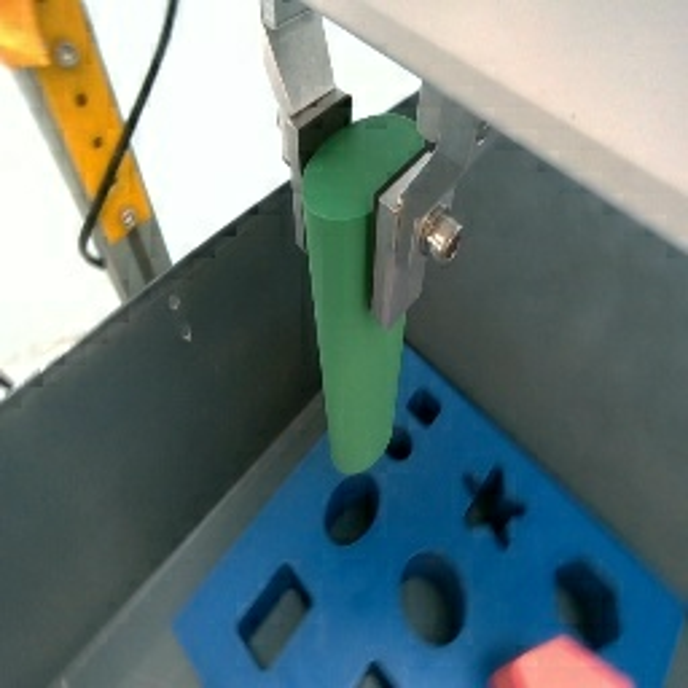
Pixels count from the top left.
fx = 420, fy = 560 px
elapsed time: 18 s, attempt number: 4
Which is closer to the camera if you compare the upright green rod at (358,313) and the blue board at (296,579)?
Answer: the upright green rod
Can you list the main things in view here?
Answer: There is a metal gripper, a green cylinder, a blue board with shaped holes, a pinkish-red object, a dark grey bin, and a yellow and grey frame with a black cable.
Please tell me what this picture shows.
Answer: A metal gripper is holding a green cylinder above a blue board with differently shaped holes inside a dark grey bin.
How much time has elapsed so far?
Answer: 18 seconds have elapsed.
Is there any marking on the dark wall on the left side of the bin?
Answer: Yes, there are a couple of small pale scuff marks near its upper edge.
